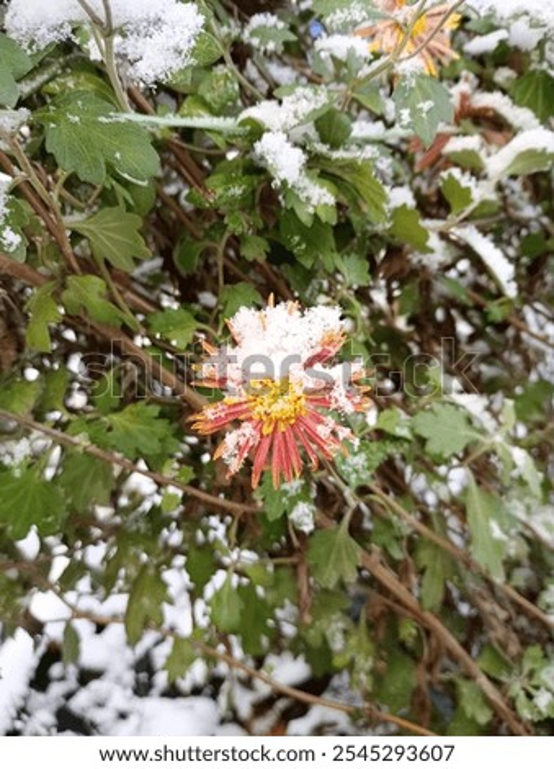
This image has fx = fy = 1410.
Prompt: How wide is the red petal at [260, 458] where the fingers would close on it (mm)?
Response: 3

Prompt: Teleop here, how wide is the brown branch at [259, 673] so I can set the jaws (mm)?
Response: 3

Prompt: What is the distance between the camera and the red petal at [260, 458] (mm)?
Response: 389

